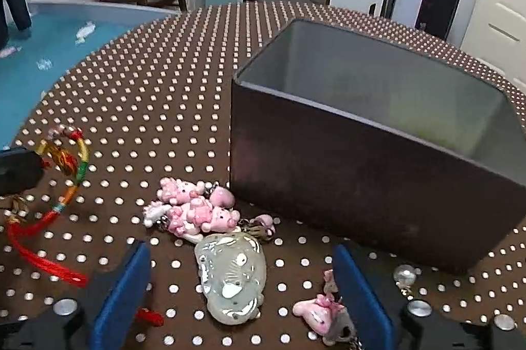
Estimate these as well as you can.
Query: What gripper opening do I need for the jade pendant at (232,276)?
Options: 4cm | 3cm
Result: 3cm
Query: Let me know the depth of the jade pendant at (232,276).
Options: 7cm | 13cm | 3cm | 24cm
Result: 13cm
